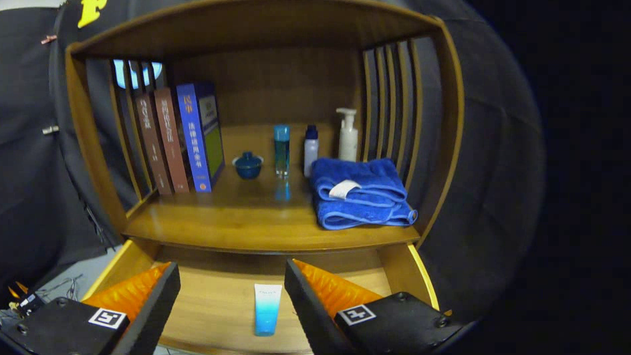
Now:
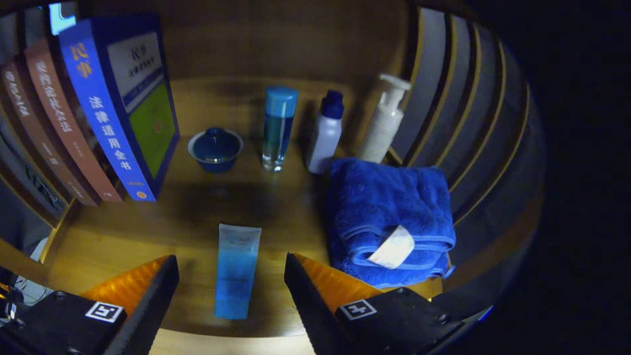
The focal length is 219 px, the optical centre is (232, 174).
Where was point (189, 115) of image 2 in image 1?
[232, 148]
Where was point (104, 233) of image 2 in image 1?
[177, 204]
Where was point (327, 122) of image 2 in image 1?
[309, 142]
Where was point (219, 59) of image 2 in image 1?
[248, 114]
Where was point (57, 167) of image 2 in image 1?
[155, 163]
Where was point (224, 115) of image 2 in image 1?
[251, 148]
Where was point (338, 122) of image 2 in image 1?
[316, 141]
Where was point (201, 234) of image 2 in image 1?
[240, 201]
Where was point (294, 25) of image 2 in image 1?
[285, 93]
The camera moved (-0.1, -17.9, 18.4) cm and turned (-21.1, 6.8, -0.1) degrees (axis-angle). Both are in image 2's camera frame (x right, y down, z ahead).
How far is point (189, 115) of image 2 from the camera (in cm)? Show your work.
Match in image 1: (232, 148)
Lens distortion: too large to triangulate
Depth ≈ 33.5 cm
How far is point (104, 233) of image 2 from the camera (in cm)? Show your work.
Match in image 1: (177, 204)
Lens distortion: too large to triangulate
Depth ≈ 24.0 cm
